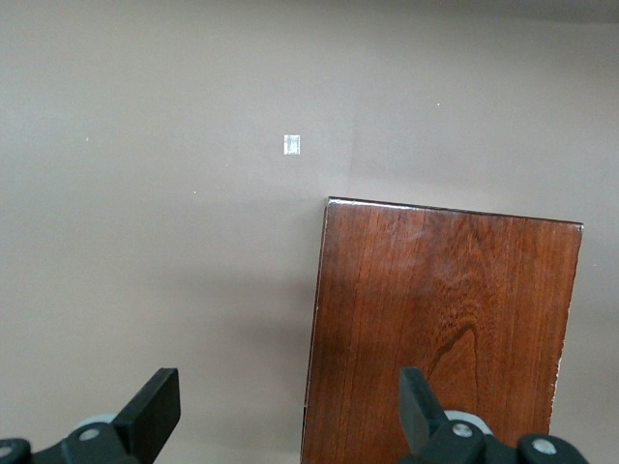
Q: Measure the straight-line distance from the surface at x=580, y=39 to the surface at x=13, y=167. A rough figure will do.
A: 0.89 meters
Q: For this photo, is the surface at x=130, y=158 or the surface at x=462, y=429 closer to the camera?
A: The surface at x=462, y=429
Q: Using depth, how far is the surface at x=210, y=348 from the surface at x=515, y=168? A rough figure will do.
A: 0.56 meters
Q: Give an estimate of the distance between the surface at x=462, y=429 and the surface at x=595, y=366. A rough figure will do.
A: 0.67 meters
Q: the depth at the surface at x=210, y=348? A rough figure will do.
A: 0.60 meters
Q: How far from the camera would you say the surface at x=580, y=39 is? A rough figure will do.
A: 0.55 meters
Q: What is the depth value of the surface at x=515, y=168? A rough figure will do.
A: 0.57 meters
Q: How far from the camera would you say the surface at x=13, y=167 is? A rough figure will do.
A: 0.58 meters
